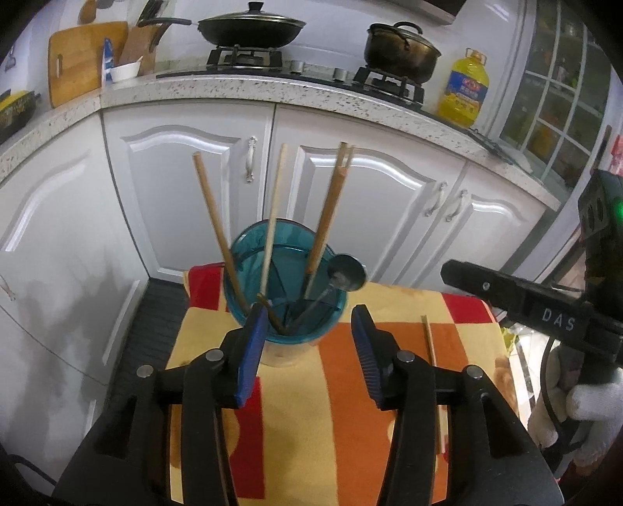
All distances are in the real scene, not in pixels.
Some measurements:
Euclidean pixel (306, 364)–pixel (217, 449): 27 cm
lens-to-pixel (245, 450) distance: 20 cm
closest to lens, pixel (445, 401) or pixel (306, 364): pixel (445, 401)
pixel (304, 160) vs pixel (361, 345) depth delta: 38 cm
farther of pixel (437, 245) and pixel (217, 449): pixel (437, 245)
